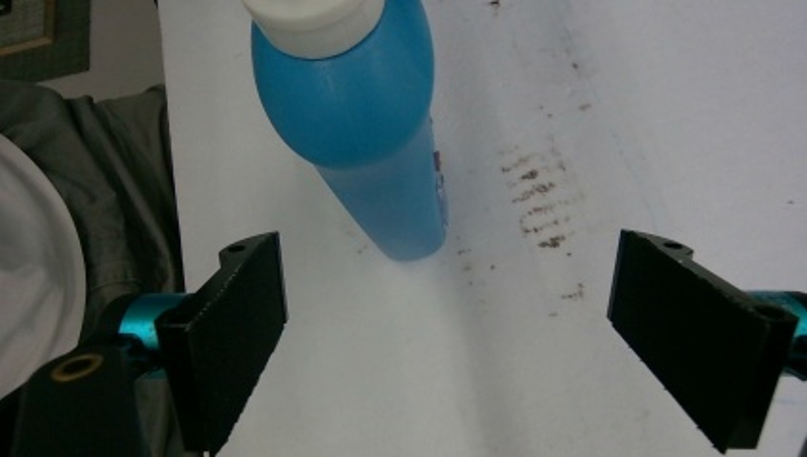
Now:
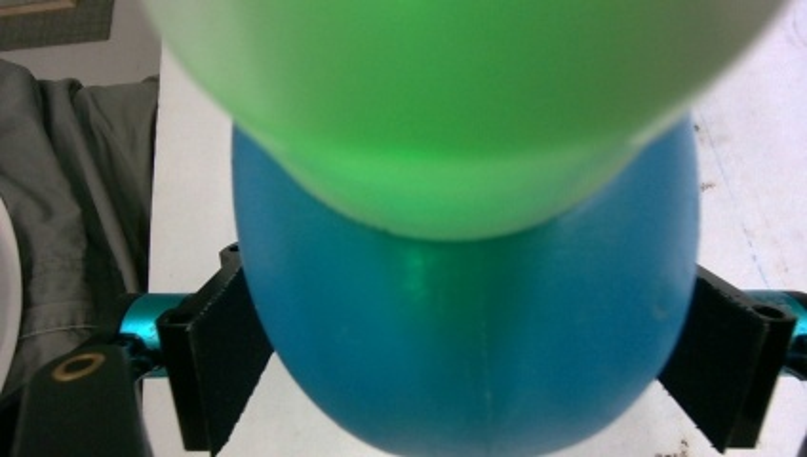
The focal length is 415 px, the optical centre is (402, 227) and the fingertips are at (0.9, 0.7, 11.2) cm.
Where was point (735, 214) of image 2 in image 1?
[606, 124]
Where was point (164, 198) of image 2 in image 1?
[183, 171]
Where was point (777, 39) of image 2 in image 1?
out of view
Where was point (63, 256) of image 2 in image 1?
[110, 228]
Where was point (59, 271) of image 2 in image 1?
[109, 239]
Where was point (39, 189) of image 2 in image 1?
[82, 181]
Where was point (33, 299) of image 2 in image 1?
[93, 261]
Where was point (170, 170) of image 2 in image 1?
[183, 152]
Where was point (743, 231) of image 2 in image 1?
[612, 135]
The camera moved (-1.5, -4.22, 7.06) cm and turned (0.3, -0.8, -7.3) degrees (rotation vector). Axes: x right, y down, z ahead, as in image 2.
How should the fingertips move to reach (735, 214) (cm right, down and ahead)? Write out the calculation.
Same point in image 1: (606, 124)
Lens distortion: small
With the camera's turn undone = (606, 124) rotated by (-0.3, 0.8, 7.3) degrees = (624, 153)
Parallax in x = 624 - 735 = -111 px
Pixels from centre = 624 - 402 = 222 px
Depth = (focal length · move right - pixels from centre · move ahead) / parallax = (415 · (-1.5) - 222 · 7.06) / (-111) = (-622.5 - 1567.32) / (-111) = -2189.82 / (-111) = 19.7 cm
Right of the camera ≈ 16.0 cm
Down from the camera ≈ -0.7 cm
From the fingertips = (right, down, depth) - fingertips = (16.0, -0.7, 19.7) - (0.9, 0.7, 11.2) = (15.1, -1.4, 8.5) cm
Between the fingers? no
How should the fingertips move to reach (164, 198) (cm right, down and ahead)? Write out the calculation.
Same point in image 1: (183, 171)
Lens distortion: small
With the camera's turn undone = (183, 171) rotated by (-0.3, 0.8, 7.3) degrees = (199, 147)
Parallax in y = 147 - 198 = -51 px
Pixels from centre = 147 - 227 = -80 px
Depth = (focal length · move down - pixels from centre · move ahead) / parallax = (415 · (-4.22) - (-80) · 7.06) / (-51) = (-1751.3 - (-564.8)) / (-51) = -1186.5 / (-51) = 23.3 cm
Right of the camera ≈ -13.5 cm
Down from the camera ≈ -1.6 cm
From the fingertips = (right, down, depth) - fingertips = (-13.5, -1.6, 23.3) - (0.9, 0.7, 11.2) = (-14.4, -2.3, 12.1) cm
Between the fingers? no
